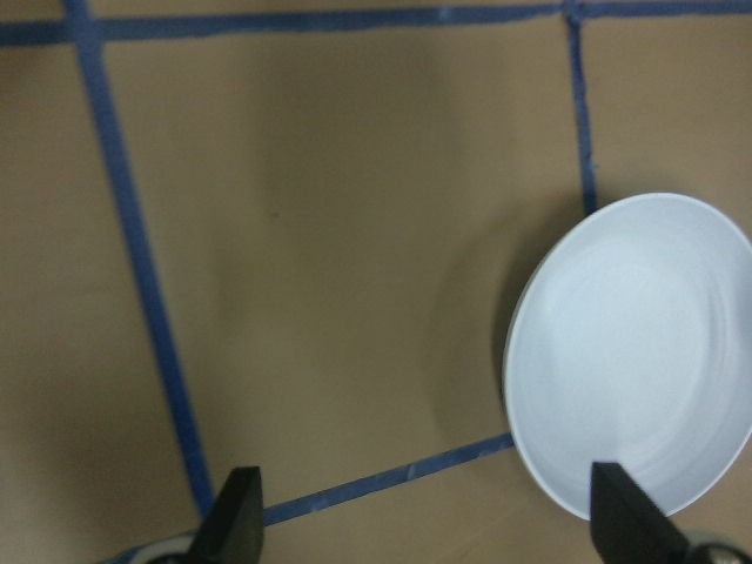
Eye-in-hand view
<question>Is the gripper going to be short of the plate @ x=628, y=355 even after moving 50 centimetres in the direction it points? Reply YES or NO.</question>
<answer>NO</answer>
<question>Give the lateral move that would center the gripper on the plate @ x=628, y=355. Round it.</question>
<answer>14 centimetres right</answer>
